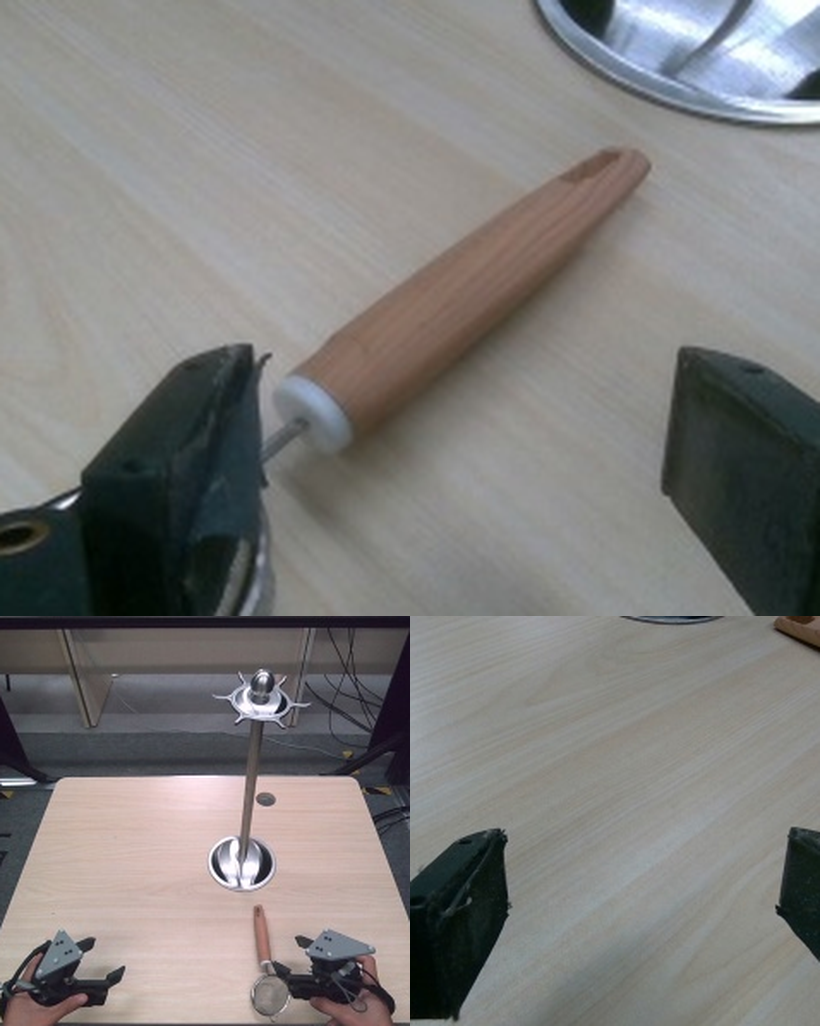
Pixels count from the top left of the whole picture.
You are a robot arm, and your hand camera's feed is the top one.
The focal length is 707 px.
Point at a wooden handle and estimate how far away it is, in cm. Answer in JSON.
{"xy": [475, 287], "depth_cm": 15.9}
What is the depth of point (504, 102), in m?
0.23
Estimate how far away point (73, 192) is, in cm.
20.3
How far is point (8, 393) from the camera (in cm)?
16.6
